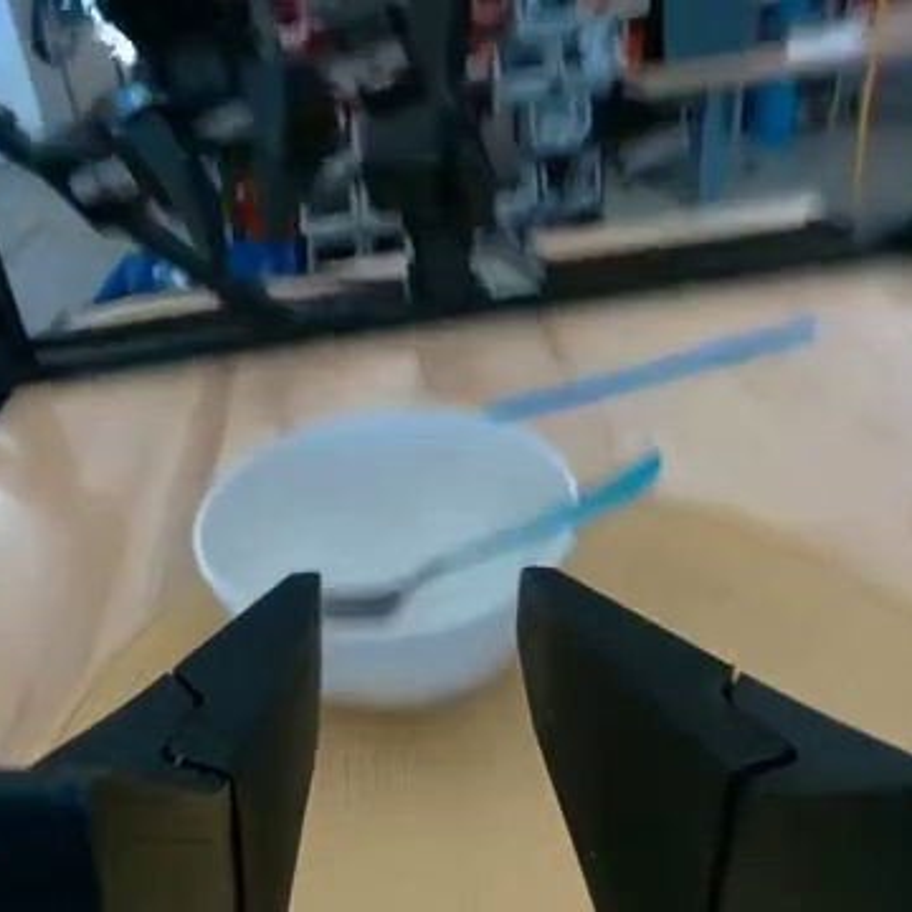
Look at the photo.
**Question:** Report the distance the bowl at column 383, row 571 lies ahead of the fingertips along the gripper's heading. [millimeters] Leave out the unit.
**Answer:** 239

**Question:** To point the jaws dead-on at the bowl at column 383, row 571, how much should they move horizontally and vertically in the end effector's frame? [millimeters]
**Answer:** right 10, down 126

